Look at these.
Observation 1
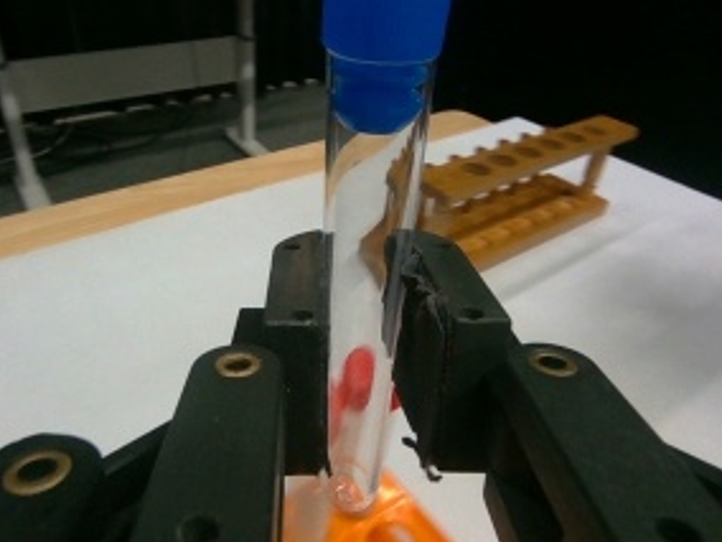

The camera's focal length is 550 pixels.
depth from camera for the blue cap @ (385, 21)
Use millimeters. Maybe 57 mm.
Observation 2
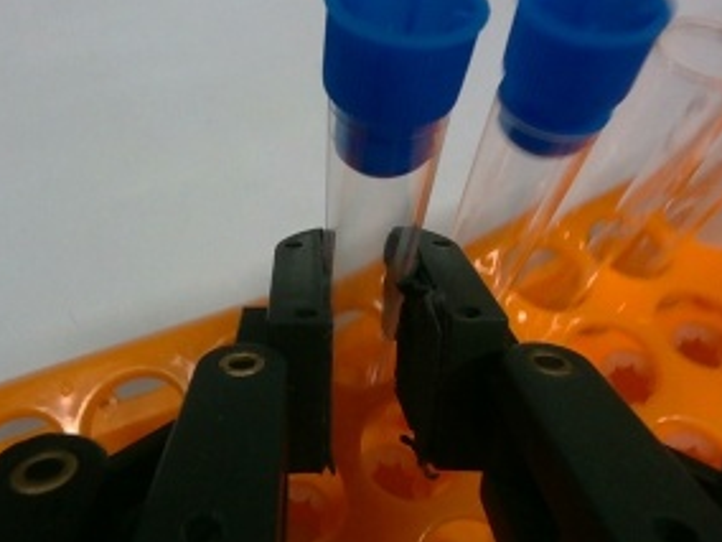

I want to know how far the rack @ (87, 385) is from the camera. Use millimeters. The depth is 102 mm.
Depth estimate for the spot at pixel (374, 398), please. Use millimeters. It's roughly 94 mm from the lens.
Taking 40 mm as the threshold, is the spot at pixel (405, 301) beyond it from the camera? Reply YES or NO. YES
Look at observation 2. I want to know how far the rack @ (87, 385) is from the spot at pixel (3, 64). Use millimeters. Somewhere around 189 mm.
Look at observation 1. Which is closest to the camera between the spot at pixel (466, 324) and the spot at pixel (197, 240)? It looks like the spot at pixel (466, 324) is nearer.
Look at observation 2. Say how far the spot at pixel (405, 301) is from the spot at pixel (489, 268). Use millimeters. Approximately 39 mm.
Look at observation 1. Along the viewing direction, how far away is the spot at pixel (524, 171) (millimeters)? It's 403 mm away.
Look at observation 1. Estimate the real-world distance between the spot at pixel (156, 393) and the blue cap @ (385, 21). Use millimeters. approx 293 mm
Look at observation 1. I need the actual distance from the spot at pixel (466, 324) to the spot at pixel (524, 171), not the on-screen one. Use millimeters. It comes to 354 mm.
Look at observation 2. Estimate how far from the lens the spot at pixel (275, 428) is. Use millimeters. Looks like 60 mm.
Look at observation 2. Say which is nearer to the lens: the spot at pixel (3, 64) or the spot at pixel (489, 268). The closer one is the spot at pixel (489, 268).
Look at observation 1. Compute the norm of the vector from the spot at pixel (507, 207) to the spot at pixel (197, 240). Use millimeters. Somewhere around 269 mm.
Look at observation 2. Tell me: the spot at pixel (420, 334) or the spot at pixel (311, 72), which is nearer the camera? Looks like the spot at pixel (420, 334).
